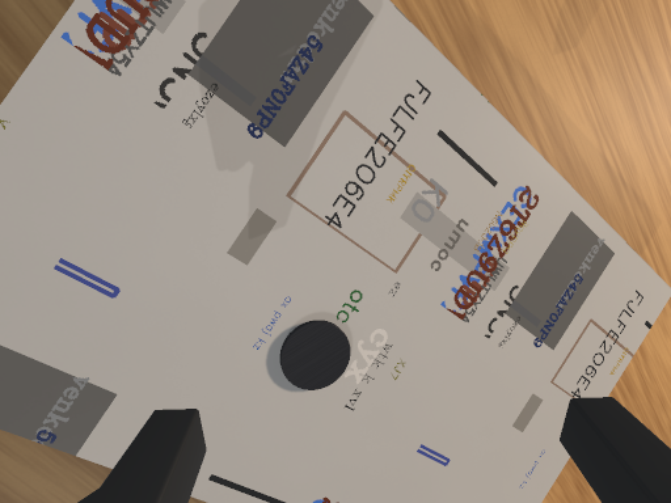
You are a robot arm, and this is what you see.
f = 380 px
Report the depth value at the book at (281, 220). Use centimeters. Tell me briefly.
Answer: Roughly 11.3 centimetres.
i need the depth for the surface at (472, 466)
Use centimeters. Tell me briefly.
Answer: About 15.1 centimetres.
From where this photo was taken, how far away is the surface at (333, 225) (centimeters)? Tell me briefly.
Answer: 11.8 centimetres or so.
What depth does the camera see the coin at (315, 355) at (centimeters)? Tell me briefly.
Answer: Roughly 12.1 centimetres.
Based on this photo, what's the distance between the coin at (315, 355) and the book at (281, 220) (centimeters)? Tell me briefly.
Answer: My estimate is 4.4 centimetres.
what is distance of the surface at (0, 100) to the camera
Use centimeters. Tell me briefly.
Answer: Its depth is about 10.7 centimetres.
